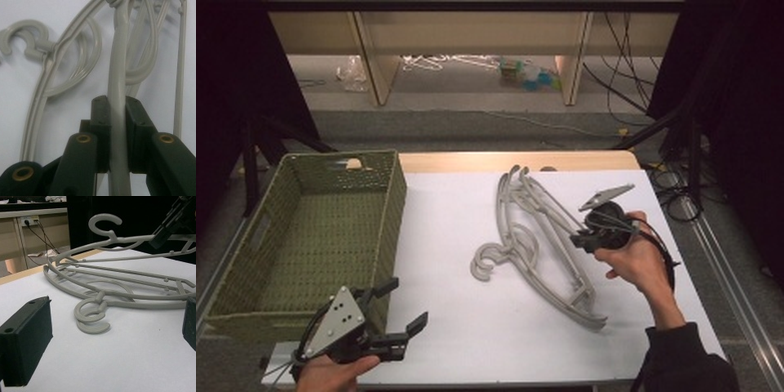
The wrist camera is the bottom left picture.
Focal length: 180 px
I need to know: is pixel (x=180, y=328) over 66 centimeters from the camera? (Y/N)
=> N
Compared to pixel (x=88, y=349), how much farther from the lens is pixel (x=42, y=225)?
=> My estimate is 139.5 centimeters.
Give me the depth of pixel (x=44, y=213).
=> It's roughly 159.7 centimeters from the lens.
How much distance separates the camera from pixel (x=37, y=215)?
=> Its depth is about 158.3 centimeters.
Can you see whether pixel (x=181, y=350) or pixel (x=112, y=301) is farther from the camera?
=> Pixel (x=112, y=301) is further away.
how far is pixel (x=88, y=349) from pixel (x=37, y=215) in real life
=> Close to 161.9 centimeters.
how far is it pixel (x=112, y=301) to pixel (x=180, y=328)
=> It's about 13.7 centimeters.
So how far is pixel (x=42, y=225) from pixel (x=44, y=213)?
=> Around 11.6 centimeters.
